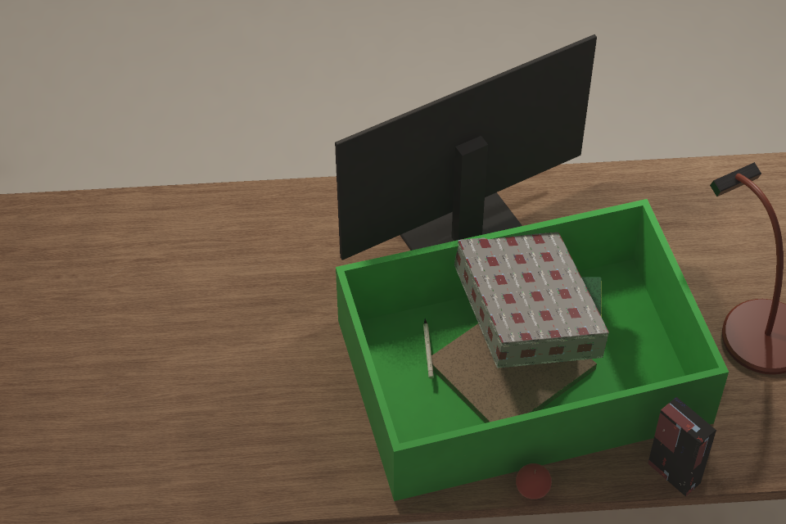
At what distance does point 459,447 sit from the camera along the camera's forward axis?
2.811 meters

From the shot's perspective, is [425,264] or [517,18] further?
[517,18]

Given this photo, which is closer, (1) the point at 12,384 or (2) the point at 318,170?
(1) the point at 12,384

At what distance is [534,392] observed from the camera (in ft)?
9.862

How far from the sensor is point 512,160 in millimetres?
3152

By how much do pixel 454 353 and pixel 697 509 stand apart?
2.799 feet

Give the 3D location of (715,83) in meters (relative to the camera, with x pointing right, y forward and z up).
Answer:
(0.849, 4.357, 0.471)

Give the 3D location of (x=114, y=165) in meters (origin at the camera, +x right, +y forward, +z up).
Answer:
(-0.706, 4.190, 0.244)

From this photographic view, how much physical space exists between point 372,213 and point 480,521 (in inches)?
34.36

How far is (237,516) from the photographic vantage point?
2.882 meters

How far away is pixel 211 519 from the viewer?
113.30 inches

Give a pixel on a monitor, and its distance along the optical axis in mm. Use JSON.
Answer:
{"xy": [462, 155], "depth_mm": 3010}

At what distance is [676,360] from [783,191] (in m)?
0.482

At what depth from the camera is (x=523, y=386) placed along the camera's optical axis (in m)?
3.014

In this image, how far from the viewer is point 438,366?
304.1 cm

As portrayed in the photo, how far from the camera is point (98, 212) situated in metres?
3.291

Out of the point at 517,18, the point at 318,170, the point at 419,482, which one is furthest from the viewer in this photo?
the point at 517,18

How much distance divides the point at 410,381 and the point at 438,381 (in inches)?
2.02
